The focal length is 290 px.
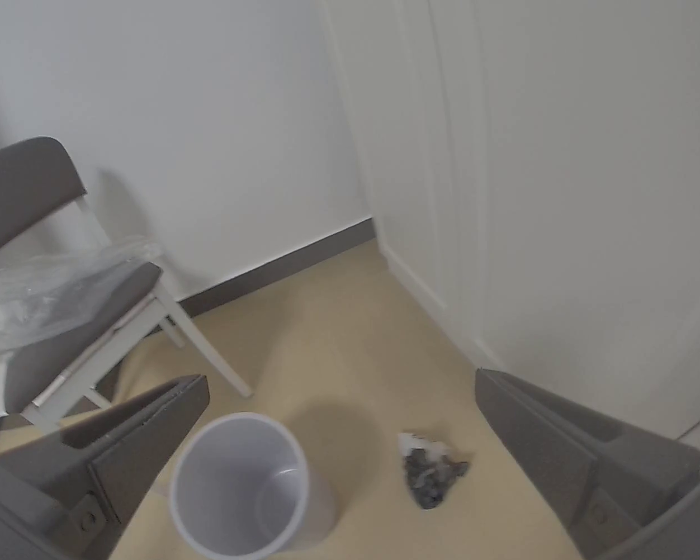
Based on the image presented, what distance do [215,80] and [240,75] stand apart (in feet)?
0.236

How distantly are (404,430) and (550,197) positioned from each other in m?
0.540

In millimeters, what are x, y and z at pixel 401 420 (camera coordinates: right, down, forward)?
(114, 311, 616)

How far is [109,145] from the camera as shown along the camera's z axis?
0.613 metres

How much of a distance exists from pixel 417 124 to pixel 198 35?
26.50 inches

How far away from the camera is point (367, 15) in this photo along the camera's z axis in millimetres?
345

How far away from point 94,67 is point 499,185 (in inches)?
39.20

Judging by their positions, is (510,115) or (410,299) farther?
(410,299)

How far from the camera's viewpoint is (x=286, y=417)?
0.679 m

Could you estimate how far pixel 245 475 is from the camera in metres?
0.511

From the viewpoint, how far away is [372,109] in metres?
0.514

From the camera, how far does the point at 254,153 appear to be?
0.799 metres

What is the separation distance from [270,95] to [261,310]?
704mm

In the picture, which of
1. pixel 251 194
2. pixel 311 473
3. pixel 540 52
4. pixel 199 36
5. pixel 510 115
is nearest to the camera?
pixel 540 52

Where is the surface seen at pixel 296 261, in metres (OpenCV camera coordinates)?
(-0.199, -0.068, 1.071)

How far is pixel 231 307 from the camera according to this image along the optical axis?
1.033 meters

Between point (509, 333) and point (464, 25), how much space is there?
43.3 cm

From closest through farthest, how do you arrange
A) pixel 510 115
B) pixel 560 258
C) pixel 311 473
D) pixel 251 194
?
pixel 510 115, pixel 560 258, pixel 311 473, pixel 251 194

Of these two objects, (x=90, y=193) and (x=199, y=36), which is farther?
(x=90, y=193)

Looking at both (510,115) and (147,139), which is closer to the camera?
(510,115)

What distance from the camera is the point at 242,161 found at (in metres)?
0.800

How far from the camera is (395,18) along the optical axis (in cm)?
29.9

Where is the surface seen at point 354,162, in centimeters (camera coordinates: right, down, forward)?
(1.9, -39.9, 93.9)
